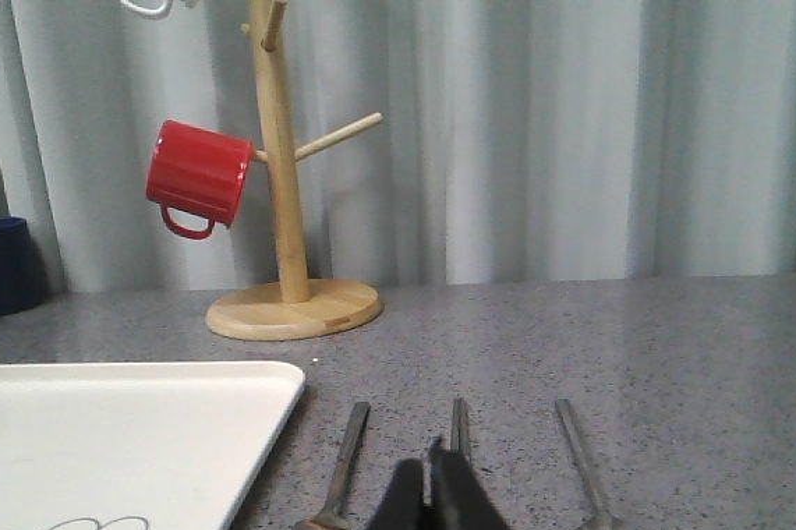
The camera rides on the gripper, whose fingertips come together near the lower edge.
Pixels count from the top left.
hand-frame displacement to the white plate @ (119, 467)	Left: 159mm / down: 126mm / forward: 207mm
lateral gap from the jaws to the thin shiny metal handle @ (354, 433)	Left: 41mm
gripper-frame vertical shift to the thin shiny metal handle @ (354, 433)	Down: 123mm
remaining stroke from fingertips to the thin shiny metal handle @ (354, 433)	238mm
